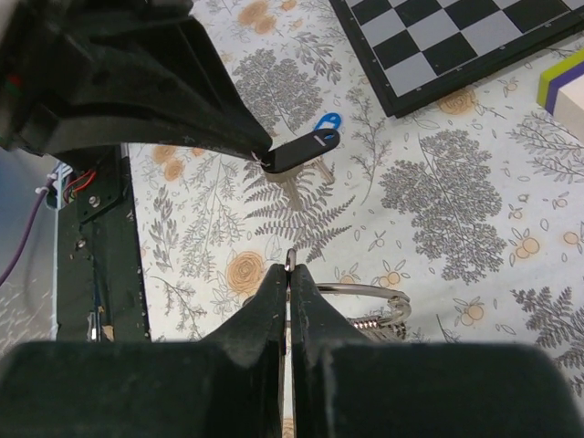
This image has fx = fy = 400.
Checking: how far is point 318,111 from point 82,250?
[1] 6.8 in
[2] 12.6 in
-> [2]
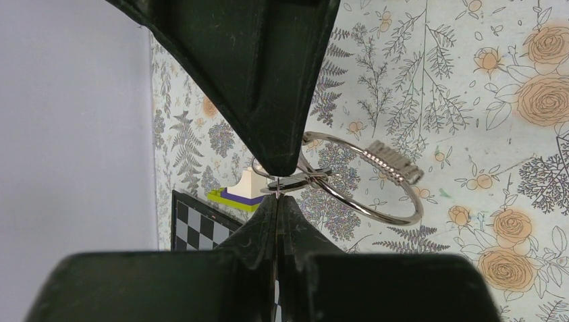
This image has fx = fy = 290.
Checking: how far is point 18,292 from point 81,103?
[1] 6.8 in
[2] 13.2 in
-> [2]
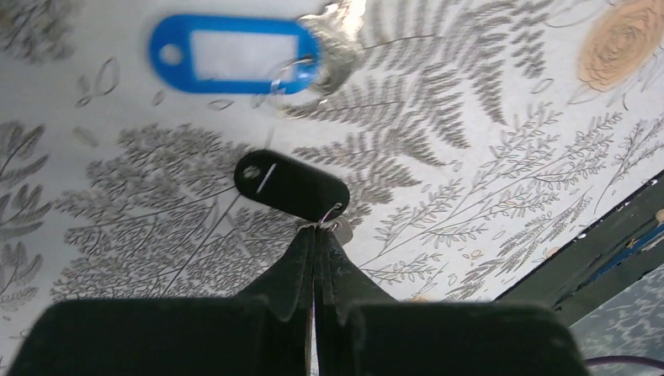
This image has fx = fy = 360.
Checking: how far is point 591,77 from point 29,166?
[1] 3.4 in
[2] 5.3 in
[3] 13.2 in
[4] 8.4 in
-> [4]
